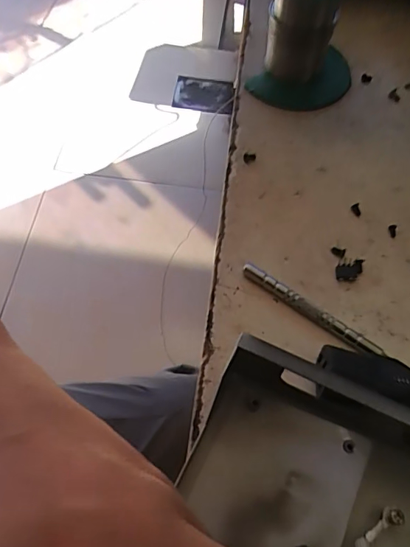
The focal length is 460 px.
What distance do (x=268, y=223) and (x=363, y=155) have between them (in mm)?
71

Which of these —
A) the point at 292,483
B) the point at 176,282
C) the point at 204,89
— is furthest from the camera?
the point at 204,89

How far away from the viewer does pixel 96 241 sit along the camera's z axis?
1.110 metres

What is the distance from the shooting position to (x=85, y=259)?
1.091m

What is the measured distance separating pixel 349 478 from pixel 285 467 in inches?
0.94

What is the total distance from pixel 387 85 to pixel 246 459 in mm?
232

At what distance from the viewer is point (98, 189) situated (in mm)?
1137

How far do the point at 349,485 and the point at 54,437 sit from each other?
0.353ft

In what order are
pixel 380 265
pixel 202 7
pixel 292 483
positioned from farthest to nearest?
pixel 202 7 > pixel 380 265 > pixel 292 483

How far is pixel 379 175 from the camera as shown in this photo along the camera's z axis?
9.52 inches

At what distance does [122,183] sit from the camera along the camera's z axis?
1154 mm

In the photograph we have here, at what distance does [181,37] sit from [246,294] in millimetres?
1554

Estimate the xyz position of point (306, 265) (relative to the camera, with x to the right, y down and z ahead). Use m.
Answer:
(0.048, -0.004, 0.214)

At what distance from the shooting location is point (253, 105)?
0.265 metres

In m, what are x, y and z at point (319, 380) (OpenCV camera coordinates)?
(0.037, 0.034, 0.144)

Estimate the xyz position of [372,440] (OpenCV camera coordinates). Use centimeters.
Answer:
(6.3, 6.4, 16.8)

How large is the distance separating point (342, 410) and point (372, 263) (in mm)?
76

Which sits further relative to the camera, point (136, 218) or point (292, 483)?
point (136, 218)

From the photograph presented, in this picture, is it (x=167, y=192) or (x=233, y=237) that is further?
(x=167, y=192)

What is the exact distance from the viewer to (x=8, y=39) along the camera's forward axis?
1.290 metres

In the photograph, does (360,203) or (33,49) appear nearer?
(360,203)

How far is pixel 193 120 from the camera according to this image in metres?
1.240

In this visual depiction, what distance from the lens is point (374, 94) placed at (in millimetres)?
274
